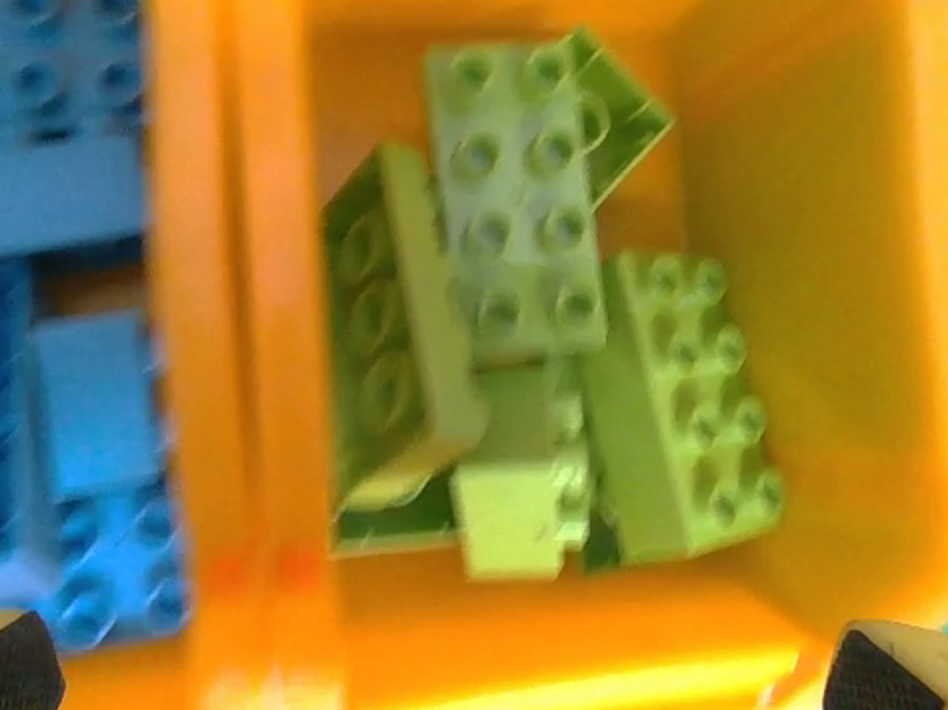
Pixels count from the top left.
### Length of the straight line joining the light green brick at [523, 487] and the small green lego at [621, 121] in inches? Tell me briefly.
3 inches

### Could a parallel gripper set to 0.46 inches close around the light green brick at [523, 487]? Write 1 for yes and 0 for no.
0

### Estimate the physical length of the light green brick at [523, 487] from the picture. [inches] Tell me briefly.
2 inches.

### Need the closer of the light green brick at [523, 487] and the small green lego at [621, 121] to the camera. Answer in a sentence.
That's the light green brick.

